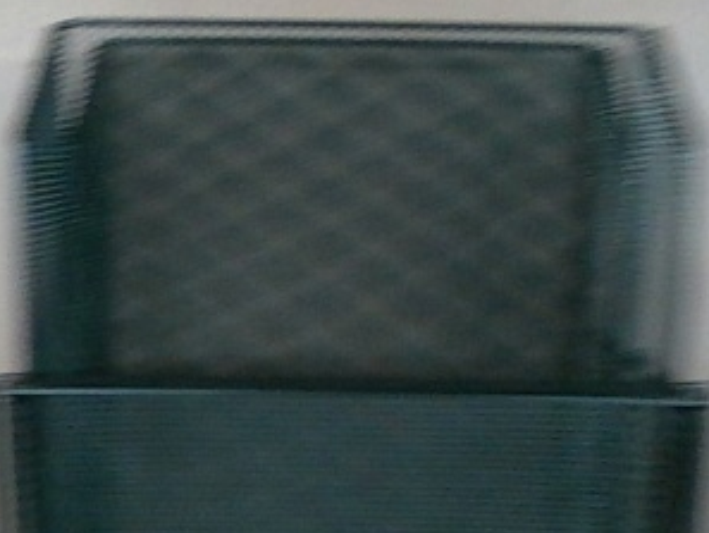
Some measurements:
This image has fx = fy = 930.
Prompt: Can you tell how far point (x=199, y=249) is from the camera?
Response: Roughly 17.9in.

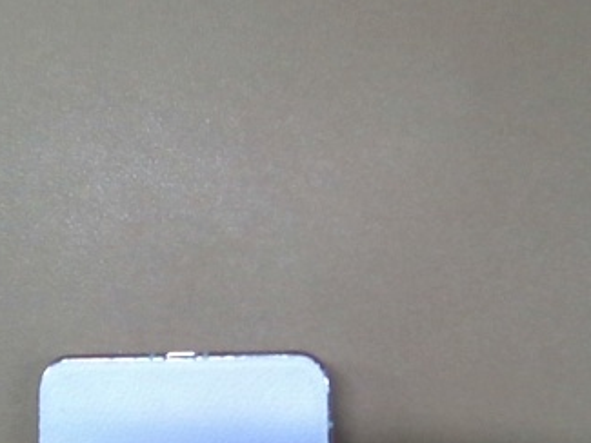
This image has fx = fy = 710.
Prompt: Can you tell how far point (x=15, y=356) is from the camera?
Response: Roughly 7.5in.

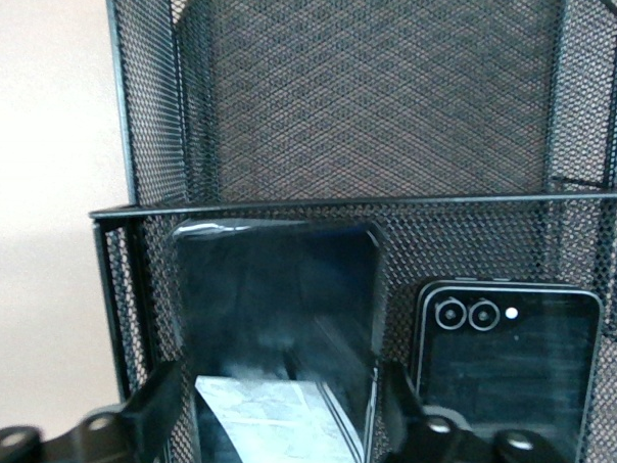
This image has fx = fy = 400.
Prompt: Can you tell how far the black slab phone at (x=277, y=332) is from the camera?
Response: Roughly 6.2in.

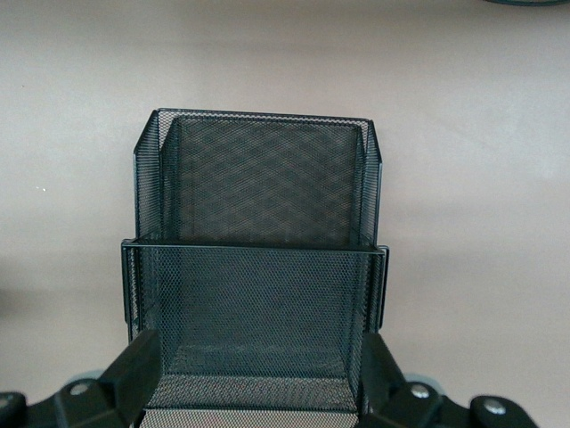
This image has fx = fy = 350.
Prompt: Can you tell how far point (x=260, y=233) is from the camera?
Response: Roughly 18.7in.

